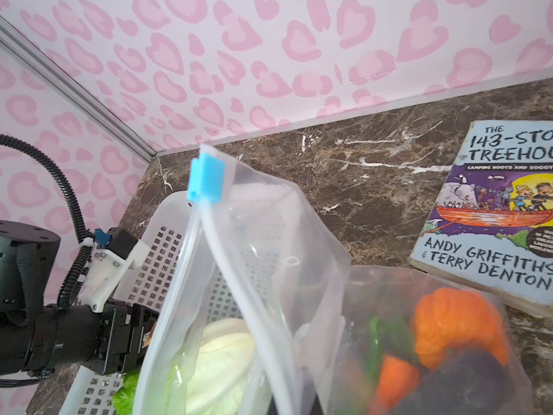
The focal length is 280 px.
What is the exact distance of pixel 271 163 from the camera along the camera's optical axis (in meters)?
0.543

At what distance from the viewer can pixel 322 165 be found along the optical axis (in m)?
0.476

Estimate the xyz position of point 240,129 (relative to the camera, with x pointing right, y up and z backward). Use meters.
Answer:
(-0.080, 0.163, -0.655)

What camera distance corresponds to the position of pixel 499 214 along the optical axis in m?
0.279

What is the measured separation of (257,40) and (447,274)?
0.433 m

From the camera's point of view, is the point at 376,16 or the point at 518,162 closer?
the point at 518,162

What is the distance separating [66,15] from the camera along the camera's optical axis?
21.63 inches

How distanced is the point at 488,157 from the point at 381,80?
0.723 feet

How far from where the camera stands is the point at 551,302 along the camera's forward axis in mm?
219

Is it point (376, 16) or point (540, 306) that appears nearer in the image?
point (540, 306)

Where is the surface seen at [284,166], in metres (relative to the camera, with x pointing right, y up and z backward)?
(0.018, 0.069, -0.521)

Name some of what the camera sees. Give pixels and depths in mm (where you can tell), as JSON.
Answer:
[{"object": "carrot", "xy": [393, 384]}, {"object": "blue slider", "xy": [205, 183]}, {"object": "pumpkin", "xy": [453, 323], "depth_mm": 219}, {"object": "paperback book", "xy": [513, 216], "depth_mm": 272}]

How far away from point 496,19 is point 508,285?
0.322 meters

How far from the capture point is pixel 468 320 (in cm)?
21.6

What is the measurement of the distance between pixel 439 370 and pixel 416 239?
155 mm

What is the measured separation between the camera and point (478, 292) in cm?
23.7

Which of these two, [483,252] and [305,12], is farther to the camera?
[305,12]

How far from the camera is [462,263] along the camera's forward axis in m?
0.276
